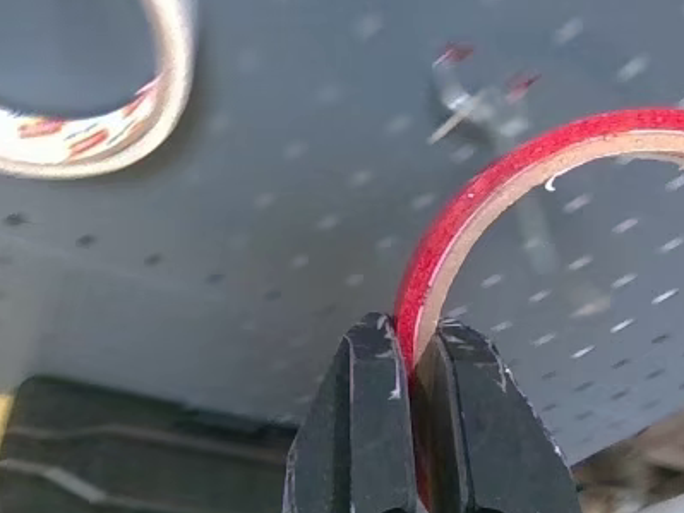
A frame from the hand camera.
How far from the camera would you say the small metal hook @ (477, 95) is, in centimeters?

20.2 centimeters

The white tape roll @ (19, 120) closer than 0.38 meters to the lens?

yes

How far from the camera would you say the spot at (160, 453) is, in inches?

12.4 inches

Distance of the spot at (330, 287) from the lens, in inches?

10.5 inches

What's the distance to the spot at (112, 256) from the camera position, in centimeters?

25.0 centimeters

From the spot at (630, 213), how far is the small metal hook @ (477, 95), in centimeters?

8.1 centimeters

